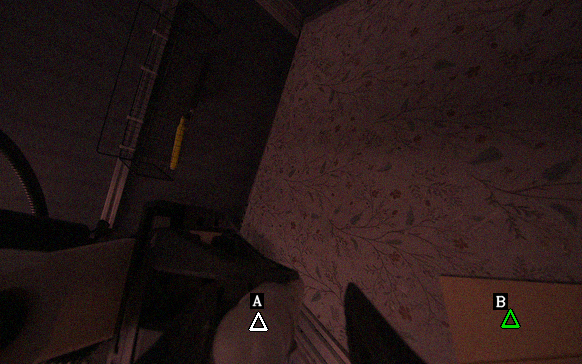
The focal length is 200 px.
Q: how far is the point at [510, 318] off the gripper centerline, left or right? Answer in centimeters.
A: right 26 centimetres
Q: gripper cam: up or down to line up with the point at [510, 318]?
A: down
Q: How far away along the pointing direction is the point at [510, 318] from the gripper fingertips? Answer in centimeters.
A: about 7 centimetres
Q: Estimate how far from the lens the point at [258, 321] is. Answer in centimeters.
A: about 6 centimetres
